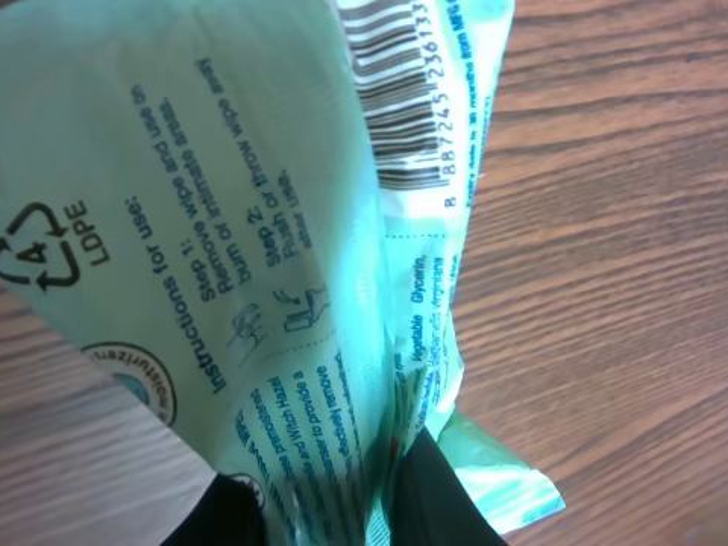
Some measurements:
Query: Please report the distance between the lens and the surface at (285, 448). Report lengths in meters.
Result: 0.078 meters
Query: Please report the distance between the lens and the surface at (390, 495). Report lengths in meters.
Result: 0.067 meters
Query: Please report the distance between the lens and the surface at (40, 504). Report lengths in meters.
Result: 0.123 meters
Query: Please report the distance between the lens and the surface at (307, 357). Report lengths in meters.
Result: 0.082 meters
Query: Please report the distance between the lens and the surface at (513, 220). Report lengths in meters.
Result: 0.144 meters
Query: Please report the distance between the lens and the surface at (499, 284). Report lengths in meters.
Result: 0.151 meters
